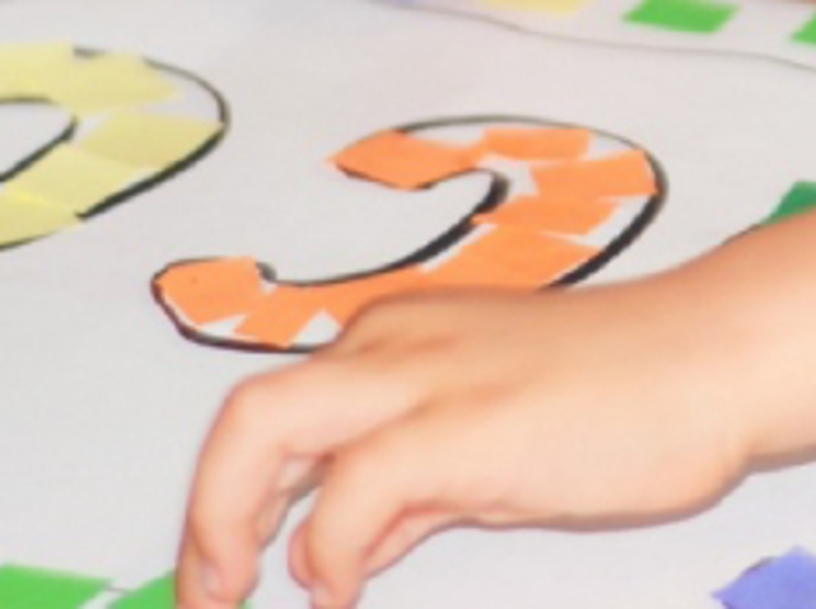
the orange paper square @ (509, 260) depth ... 27 inches
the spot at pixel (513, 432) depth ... 24 inches
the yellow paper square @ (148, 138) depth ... 29 inches
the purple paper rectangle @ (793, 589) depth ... 24 inches
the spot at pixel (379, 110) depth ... 29 inches
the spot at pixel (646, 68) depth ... 30 inches
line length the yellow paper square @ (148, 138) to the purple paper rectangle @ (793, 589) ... 7 inches
